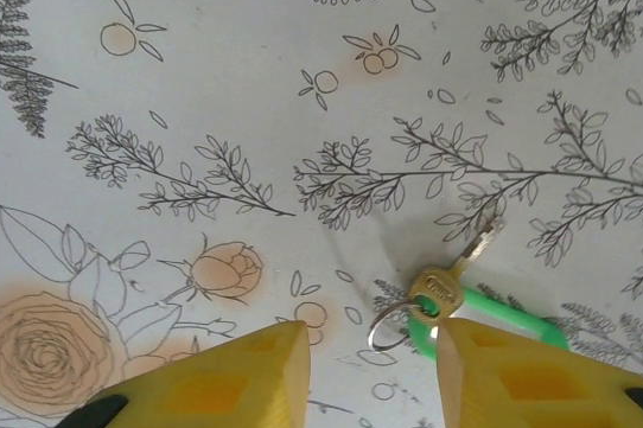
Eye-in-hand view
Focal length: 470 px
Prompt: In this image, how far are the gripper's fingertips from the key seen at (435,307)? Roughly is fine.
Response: About 36 millimetres.

